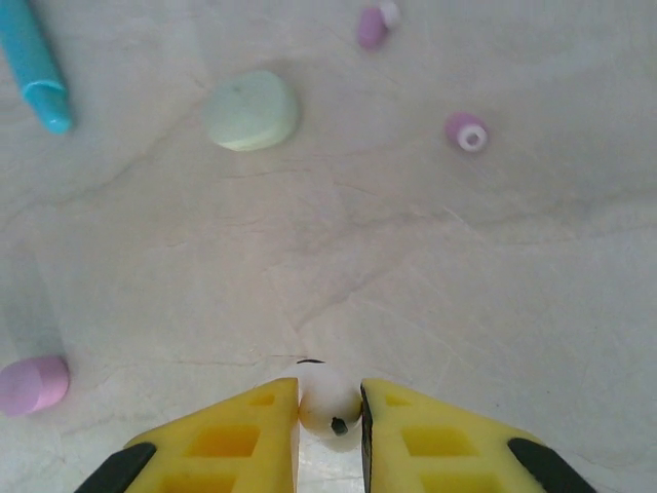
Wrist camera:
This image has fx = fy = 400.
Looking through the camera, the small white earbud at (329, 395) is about 3.5 in away.
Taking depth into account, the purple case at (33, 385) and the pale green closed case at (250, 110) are 10.4 in apart.
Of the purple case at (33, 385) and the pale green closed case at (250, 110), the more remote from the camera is the purple case.
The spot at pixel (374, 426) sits 2.7 in from the camera.
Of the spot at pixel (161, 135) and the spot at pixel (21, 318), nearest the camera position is the spot at pixel (161, 135).
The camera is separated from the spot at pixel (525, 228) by 7.4 in.
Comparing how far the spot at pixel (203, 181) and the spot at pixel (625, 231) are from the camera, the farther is the spot at pixel (203, 181).
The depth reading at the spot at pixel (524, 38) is 7.7 in.
